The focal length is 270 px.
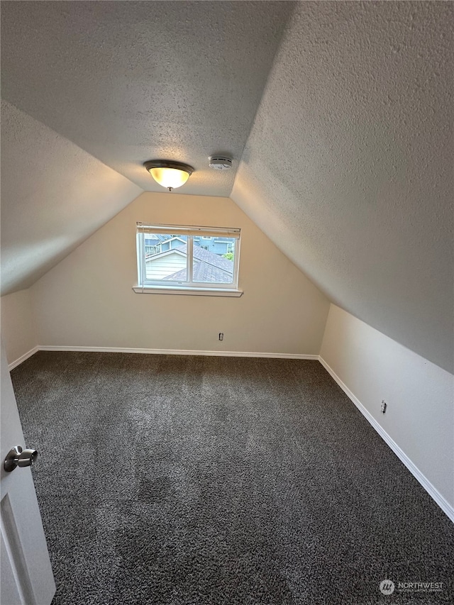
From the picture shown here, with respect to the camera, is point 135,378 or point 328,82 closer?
point 328,82

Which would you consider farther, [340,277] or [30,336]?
[30,336]

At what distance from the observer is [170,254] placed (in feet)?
10.1

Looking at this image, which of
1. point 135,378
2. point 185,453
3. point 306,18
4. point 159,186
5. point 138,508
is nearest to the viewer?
point 306,18

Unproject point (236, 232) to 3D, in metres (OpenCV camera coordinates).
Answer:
(0.10, -0.76, 2.91)

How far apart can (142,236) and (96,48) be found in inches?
96.0

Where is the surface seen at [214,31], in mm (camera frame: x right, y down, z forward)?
(-25, -547, 538)

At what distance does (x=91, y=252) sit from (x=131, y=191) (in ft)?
2.96

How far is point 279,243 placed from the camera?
258cm

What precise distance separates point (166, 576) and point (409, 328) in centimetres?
175

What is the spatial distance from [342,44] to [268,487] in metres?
2.03

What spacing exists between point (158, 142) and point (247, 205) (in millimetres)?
1257

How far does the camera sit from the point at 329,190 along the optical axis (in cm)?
94

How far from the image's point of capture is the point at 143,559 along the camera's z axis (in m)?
1.28

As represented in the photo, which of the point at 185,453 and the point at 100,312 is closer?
the point at 185,453

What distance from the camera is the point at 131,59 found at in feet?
2.06

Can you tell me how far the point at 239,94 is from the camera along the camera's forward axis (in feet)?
2.47

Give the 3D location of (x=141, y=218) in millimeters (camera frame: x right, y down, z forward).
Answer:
(-908, -889, 2830)

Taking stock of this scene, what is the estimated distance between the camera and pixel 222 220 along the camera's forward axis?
9.37ft

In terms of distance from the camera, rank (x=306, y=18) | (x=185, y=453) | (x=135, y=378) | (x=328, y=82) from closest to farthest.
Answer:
(x=306, y=18) < (x=328, y=82) < (x=185, y=453) < (x=135, y=378)

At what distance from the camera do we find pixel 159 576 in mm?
1224

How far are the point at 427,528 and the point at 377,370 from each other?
1.07 meters

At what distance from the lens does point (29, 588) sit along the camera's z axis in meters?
0.90
